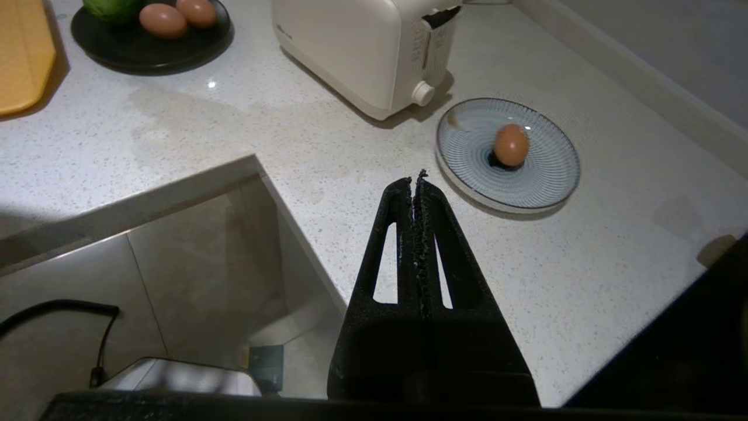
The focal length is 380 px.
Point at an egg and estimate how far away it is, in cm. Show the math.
Location: (512, 142)
Endpoints: (505, 165), (518, 126)
Span in pixels = sqrt((518 - 505)**2 + (165 - 126)**2) = 41 px
Physical span ~ 5.0 cm
Distance from the camera = focal length * physical span / span in pixels = 380 * 5.0 / 41 = 46.3 cm
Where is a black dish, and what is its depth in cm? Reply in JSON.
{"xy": [123, 47], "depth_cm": 50.6}
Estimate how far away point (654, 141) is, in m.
0.561
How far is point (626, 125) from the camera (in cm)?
57.4
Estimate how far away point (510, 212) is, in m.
0.430
